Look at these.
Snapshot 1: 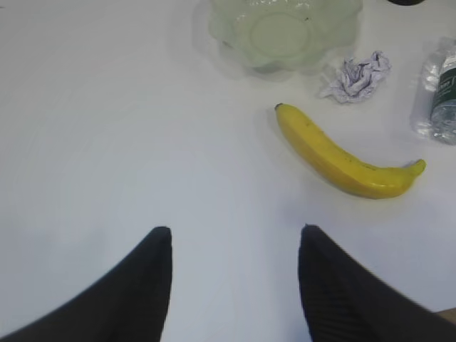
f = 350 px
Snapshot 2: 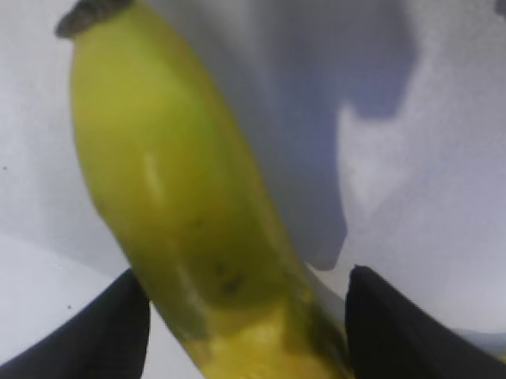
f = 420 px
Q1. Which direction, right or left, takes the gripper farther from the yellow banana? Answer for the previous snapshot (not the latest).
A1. left

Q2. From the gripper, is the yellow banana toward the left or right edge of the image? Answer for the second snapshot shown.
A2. left

